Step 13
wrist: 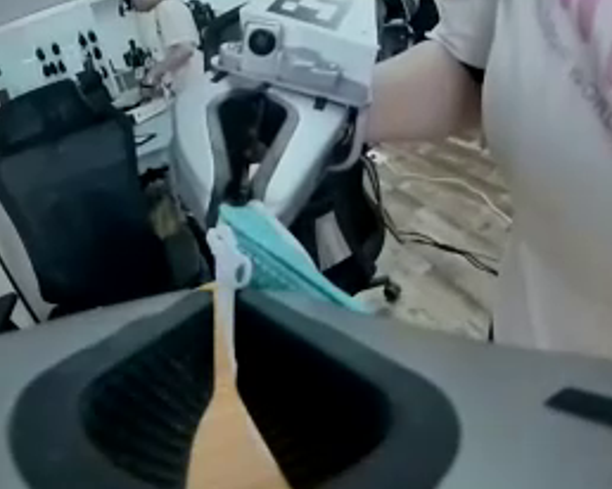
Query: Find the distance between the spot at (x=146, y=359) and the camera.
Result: About 8.3 cm
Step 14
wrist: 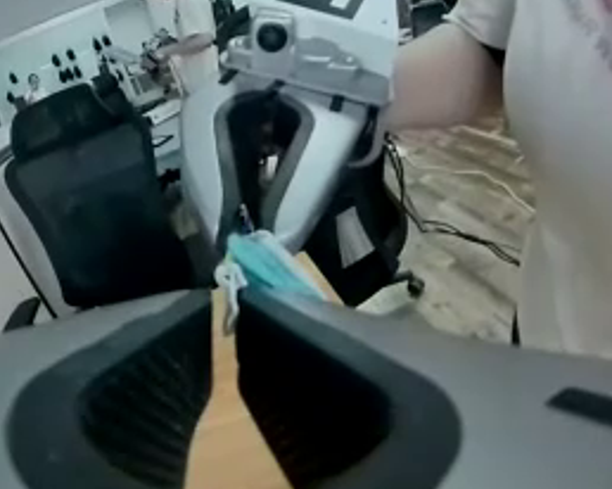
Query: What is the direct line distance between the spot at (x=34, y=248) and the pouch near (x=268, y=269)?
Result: About 132.4 cm
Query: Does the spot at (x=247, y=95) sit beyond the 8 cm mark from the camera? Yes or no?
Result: Yes
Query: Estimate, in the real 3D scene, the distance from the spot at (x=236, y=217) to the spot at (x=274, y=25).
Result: About 10.7 cm
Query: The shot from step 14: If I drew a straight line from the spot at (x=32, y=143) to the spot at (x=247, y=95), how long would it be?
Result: About 106.9 cm
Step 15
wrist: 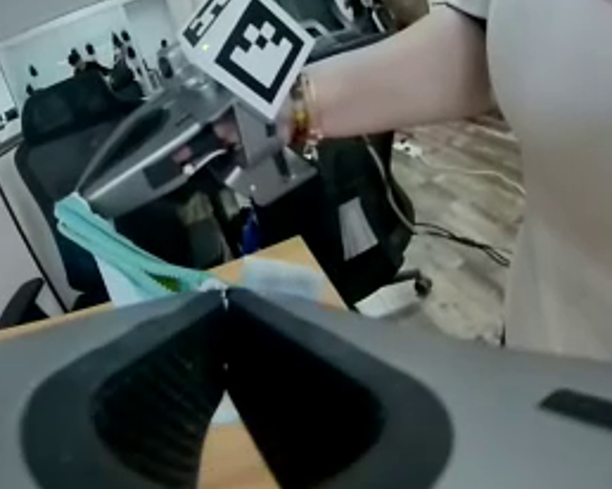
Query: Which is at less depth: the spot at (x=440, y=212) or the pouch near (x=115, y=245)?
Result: The pouch near (x=115, y=245)
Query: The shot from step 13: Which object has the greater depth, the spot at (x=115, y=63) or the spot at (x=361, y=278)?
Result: The spot at (x=115, y=63)
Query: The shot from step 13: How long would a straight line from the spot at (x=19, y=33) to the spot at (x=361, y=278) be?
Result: About 477.9 cm
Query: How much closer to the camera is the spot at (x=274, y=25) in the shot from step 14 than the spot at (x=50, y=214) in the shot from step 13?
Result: 79.6 cm
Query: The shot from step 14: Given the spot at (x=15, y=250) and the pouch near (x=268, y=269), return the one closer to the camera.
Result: The pouch near (x=268, y=269)
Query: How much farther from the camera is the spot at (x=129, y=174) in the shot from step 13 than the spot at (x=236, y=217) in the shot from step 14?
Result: 86.1 cm
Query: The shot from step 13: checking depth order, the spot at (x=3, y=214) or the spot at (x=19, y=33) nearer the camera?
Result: The spot at (x=3, y=214)
